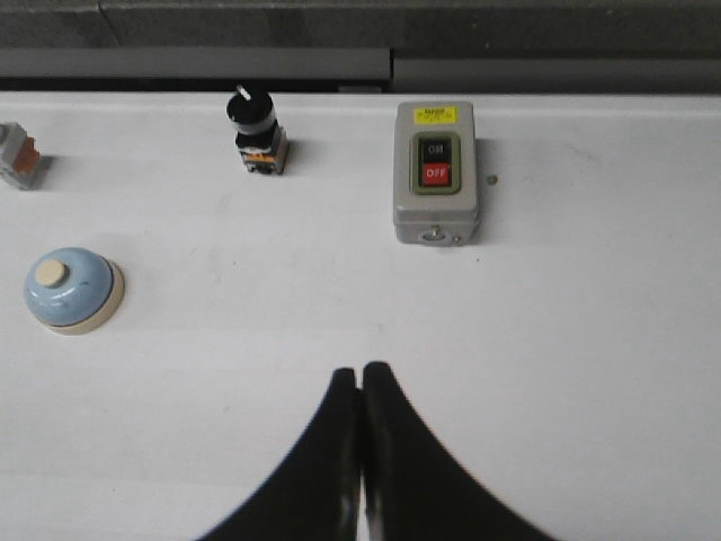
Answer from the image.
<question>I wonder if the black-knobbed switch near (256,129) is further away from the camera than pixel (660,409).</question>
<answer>yes</answer>
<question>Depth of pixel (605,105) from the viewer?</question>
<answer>about 463 mm</answer>
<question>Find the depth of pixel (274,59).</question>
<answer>about 476 mm</answer>
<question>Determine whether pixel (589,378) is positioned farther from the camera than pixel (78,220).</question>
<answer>no</answer>
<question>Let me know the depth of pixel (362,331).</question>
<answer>about 386 mm</answer>
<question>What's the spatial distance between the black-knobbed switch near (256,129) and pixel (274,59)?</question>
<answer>about 103 mm</answer>
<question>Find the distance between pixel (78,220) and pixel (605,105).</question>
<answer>about 440 mm</answer>
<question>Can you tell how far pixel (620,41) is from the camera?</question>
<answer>about 410 mm</answer>
